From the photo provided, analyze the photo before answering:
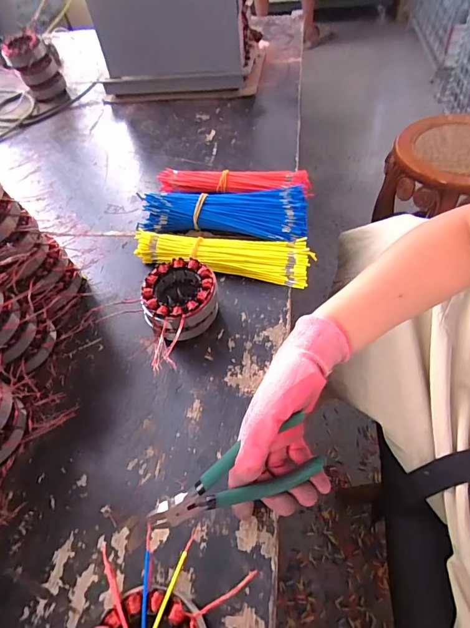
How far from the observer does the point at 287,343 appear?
34.1 centimetres

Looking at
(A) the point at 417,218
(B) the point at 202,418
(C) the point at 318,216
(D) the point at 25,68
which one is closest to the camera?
(B) the point at 202,418

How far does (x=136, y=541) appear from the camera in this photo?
13.93 inches

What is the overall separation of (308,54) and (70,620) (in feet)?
8.623

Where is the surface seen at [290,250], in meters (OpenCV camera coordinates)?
(0.074, -0.085, 0.524)

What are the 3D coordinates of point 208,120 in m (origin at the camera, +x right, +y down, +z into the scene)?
(-0.053, -0.389, 0.793)

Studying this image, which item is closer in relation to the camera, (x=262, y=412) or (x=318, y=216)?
(x=262, y=412)

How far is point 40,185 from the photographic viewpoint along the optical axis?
719mm

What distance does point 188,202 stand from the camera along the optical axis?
57.5 centimetres

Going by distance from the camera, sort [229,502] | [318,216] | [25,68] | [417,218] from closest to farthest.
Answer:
[229,502], [417,218], [25,68], [318,216]

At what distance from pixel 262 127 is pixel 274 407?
0.629 m

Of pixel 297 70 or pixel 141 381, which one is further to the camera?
pixel 297 70

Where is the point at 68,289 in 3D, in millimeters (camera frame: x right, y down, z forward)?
(-217, -32, 516)

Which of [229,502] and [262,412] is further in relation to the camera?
[229,502]

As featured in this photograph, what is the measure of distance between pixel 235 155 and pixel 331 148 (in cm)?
109.8

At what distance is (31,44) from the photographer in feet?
2.782

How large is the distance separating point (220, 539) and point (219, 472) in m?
0.076

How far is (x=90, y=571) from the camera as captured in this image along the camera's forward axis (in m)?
0.345

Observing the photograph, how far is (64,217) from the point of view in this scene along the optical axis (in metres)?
0.638

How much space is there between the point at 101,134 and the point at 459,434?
2.667 feet

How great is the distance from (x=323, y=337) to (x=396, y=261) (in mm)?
99

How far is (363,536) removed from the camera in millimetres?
811

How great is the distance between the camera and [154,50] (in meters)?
0.908
